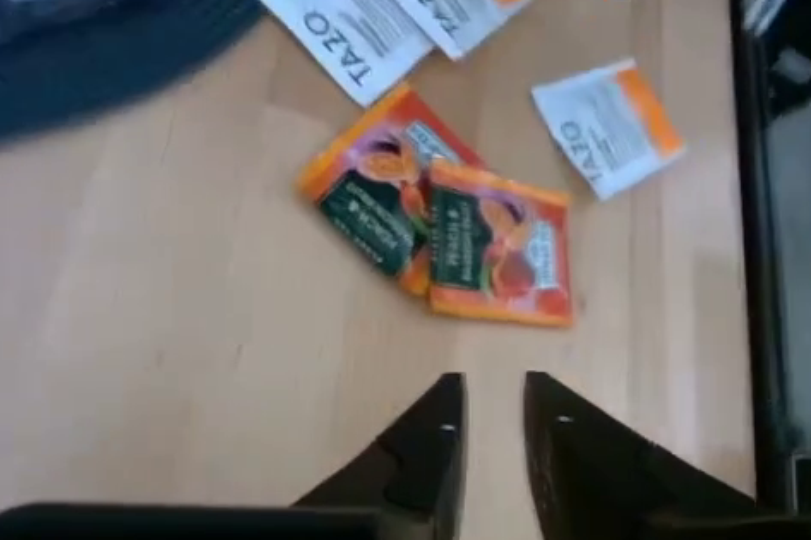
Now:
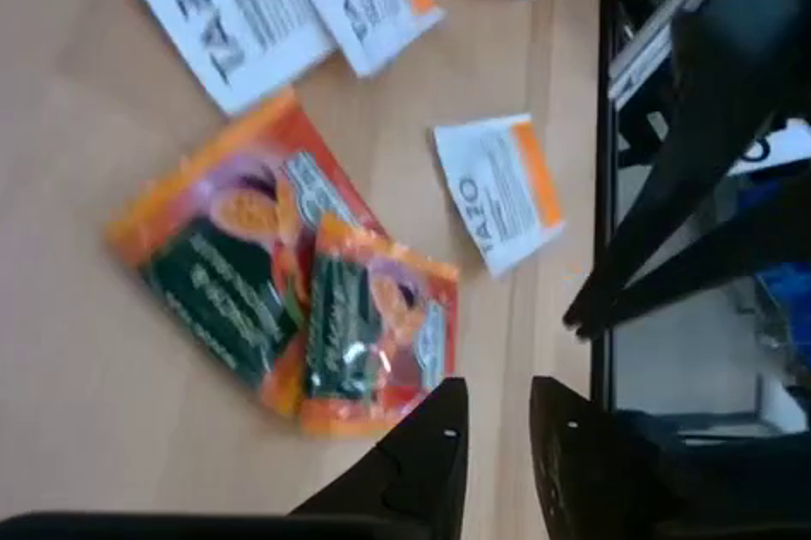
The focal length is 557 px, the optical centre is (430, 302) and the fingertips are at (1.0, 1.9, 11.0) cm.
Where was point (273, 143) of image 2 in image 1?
[395, 119]
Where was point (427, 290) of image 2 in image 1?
[534, 211]
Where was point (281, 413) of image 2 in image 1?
[416, 294]
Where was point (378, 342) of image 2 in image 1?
[490, 248]
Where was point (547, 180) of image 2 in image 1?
[660, 113]
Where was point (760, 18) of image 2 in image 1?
out of view
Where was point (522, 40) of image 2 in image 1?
out of view
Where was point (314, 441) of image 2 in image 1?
[446, 317]
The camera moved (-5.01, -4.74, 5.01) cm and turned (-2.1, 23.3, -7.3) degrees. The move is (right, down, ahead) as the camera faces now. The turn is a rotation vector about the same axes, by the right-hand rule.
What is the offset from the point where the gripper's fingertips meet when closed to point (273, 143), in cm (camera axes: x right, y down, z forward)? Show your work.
In image 1: (395, 119)
Lens distortion: small
Without the rotation = (395, 119) rotated by (2.1, -23.3, 7.3) degrees = (176, 55)
Shift in x = 176 - 273 = -97 px
Pixels from centre = 176 - 430 = -254 px
Depth = (focal length × move right - pixels from centre × move ahead) / shift = (557 × (-5.01) - (-254) × 5.01) / (-97) = (-2790.57 - (-1272.54)) / (-97) = -1518.03 / (-97) = 15.6 cm
Right of the camera = (x - centre x) × depth / focal length = (273 - 430) × 15.6 / 557 = -4.4 cm
Down from the camera = (y - centre y) × depth / focal length = (143 - 302) × 15.6 / 557 = -4.5 cm
From the fingertips = (right, down, depth) - fingertips = (-4.4, -4.5, 15.6) - (1.0, 1.9, 11.0) = (-5.4, -6.4, 4.6) cm
Between the fingers? no
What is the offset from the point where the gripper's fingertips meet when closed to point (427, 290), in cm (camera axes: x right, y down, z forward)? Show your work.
In image 1: (534, 211)
Lens distortion: small
Without the rotation = (534, 211) rotated by (2.1, -23.3, 7.3) degrees = (317, 189)
Shift in x = 317 - 427 = -110 px
Pixels from centre = 317 - 430 = -113 px
Depth = (focal length × move right - pixels from centre × move ahead) / shift = (557 × (-5.01) - (-113) × 5.01) / (-110) = (-2790.57 - (-566.13)) / (-110) = -2224.44 / (-110) = 20.2 cm
Right of the camera = (x - centre x) × depth / focal length = (427 - 430) × 20.2 / 557 = -0.1 cm
Down from the camera = (y - centre y) × depth / focal length = (290 - 302) × 20.2 / 557 = -0.4 cm
From the fingertips = (right, down, depth) - fingertips = (-0.1, -0.4, 20.2) - (1.0, 1.9, 11.0) = (-1.1, -2.3, 9.2) cm
Between the fingers? no
